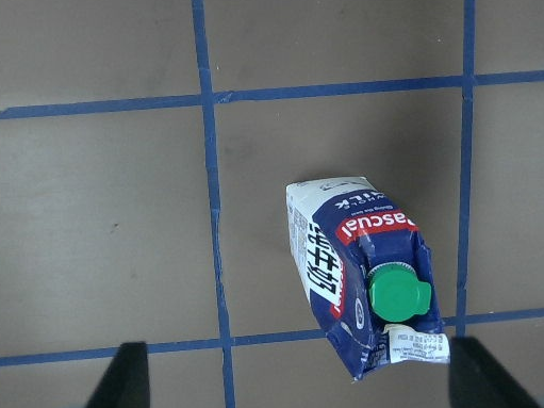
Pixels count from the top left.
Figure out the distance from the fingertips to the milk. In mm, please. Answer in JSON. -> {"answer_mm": 135}
